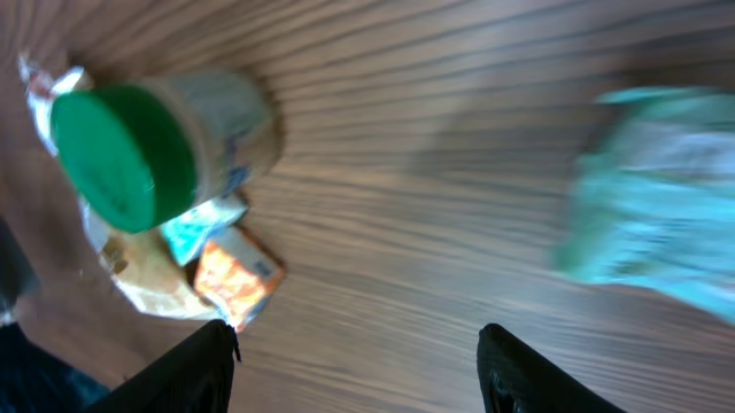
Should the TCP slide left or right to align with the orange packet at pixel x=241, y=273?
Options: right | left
left
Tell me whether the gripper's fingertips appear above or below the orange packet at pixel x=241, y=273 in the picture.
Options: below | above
below
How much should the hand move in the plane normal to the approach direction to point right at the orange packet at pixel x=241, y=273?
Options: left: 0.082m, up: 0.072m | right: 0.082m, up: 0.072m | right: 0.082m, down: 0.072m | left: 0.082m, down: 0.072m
left: 0.082m, down: 0.072m
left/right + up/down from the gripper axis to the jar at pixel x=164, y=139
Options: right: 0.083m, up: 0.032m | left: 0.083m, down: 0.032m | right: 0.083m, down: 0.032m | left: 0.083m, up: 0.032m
left: 0.083m, up: 0.032m
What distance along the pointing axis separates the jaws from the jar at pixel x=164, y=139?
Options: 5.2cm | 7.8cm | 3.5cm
7.8cm
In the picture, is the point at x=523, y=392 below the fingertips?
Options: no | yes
yes
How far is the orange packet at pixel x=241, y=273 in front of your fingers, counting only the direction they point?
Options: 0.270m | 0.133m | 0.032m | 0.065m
0.133m
